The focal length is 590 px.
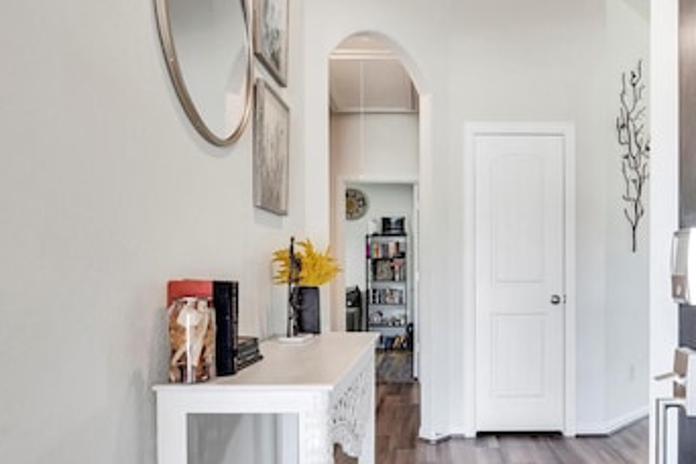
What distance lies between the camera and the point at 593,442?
3.50 m

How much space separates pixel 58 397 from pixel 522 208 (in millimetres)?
3231

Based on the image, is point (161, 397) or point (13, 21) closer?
point (13, 21)

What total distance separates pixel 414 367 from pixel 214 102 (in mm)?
5091

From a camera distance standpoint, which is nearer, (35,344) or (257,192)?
(35,344)

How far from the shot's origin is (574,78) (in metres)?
3.79

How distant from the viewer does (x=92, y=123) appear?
1.22 m

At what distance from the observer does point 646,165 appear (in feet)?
12.8

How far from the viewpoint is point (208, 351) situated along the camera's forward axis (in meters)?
1.41

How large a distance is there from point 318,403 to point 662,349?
892 mm

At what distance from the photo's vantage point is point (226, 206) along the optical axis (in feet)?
6.36

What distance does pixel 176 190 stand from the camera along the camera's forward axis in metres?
1.57

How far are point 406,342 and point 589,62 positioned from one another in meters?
4.77

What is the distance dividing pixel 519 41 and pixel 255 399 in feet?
10.8

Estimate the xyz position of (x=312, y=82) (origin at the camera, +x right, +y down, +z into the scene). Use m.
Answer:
(-0.16, -0.76, 3.14)

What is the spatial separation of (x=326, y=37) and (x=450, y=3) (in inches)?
44.2

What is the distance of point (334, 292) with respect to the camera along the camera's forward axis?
17.3 feet

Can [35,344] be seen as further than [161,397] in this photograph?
No

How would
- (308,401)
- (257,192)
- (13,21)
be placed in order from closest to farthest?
(13,21), (308,401), (257,192)

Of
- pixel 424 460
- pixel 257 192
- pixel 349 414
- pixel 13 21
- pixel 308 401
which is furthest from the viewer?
pixel 424 460

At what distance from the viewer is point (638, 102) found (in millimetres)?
4024

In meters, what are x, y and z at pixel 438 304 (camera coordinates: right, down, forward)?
(0.60, 0.47, 3.77)

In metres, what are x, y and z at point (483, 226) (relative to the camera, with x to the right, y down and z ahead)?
(0.92, -0.03, 3.84)
